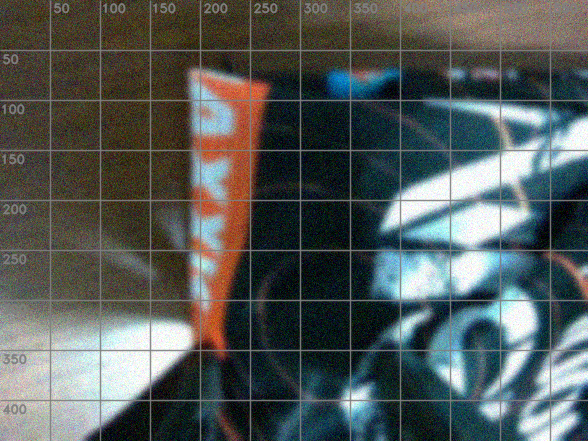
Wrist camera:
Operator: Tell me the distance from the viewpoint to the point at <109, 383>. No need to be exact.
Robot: 105 millimetres
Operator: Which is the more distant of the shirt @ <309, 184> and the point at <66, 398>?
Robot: The point at <66, 398>
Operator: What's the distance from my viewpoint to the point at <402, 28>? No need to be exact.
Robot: 91 millimetres
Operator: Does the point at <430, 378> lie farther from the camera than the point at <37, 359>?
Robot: No
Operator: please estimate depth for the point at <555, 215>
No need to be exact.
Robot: 99 millimetres
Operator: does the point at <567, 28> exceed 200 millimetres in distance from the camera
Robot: No
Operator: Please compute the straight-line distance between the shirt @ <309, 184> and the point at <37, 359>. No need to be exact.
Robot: 79 millimetres
